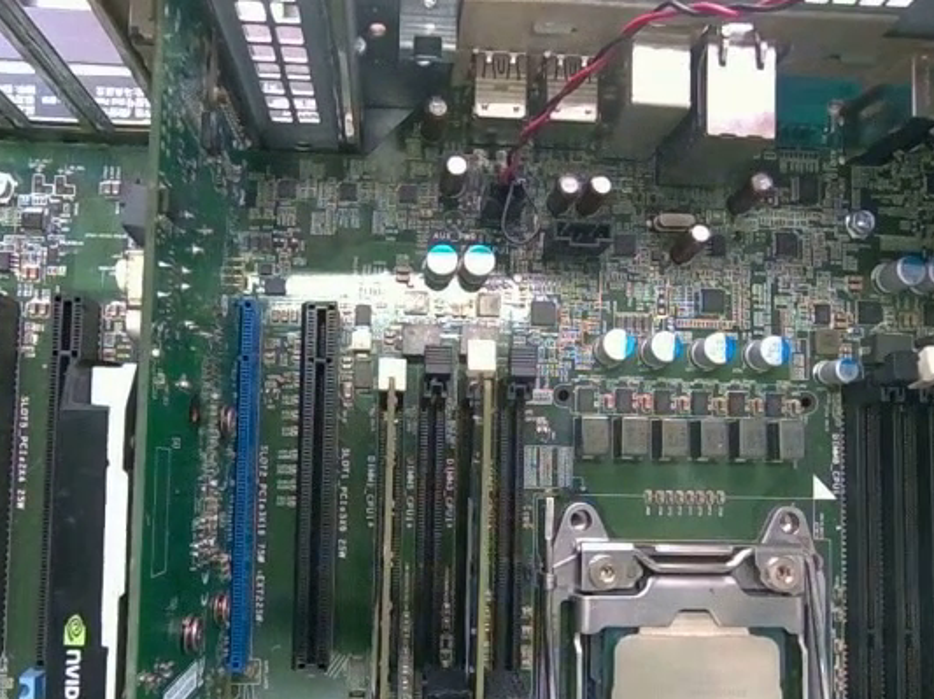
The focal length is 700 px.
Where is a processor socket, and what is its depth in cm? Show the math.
Position in the image: (693, 684)
Endpoints: (539, 651), (831, 658)
Size in pixels = sqrt((831 - 539)**2 + (658 - 651)**2) = 292 px
Actual size ~ 7.6 cm
Depth = focal length * actual size / size in pixels = 700 * 7.6 / 292 = 18.2 cm
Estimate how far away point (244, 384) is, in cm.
16.9
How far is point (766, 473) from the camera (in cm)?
18.3
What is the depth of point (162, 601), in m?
0.115
